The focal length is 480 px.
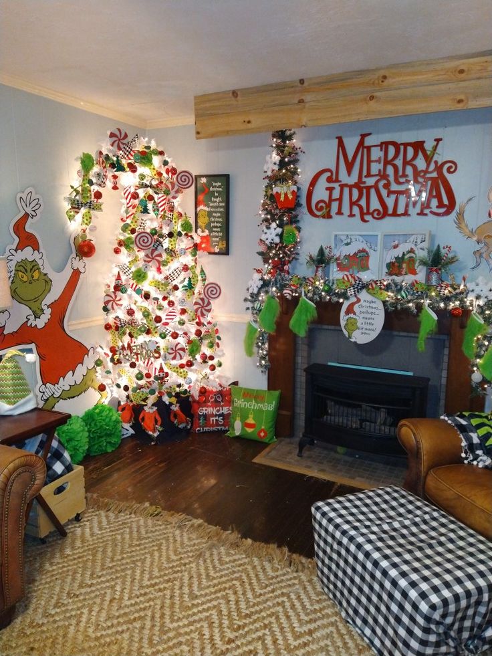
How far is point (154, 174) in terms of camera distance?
3.82m

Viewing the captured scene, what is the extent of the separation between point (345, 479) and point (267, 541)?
2.97 feet

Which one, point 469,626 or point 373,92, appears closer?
point 469,626

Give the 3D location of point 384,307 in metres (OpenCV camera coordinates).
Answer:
(0.97, -0.14, 3.38)

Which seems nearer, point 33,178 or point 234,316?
point 33,178

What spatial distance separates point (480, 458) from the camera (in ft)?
8.22

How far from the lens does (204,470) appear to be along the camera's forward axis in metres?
3.44

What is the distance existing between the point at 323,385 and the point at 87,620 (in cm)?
211

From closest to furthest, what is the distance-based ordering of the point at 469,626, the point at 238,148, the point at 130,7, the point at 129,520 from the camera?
the point at 469,626
the point at 130,7
the point at 129,520
the point at 238,148

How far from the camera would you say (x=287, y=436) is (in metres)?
4.01

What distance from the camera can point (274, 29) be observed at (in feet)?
7.54

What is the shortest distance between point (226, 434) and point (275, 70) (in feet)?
8.92

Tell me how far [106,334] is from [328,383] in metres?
1.91

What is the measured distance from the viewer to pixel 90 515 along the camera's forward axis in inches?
112

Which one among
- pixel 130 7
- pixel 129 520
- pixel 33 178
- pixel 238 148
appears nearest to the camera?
pixel 130 7

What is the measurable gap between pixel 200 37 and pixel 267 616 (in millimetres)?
2730

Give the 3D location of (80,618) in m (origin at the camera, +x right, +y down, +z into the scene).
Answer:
(-0.71, 1.24, 2.06)

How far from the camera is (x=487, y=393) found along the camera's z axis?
3.25 meters

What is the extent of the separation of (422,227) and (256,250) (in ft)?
4.36

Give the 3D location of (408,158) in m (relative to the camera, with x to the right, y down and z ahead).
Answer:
(1.12, -1.16, 3.32)

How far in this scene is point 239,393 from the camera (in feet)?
13.1

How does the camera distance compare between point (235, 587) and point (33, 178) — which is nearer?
point (235, 587)

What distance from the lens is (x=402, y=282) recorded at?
3357 millimetres
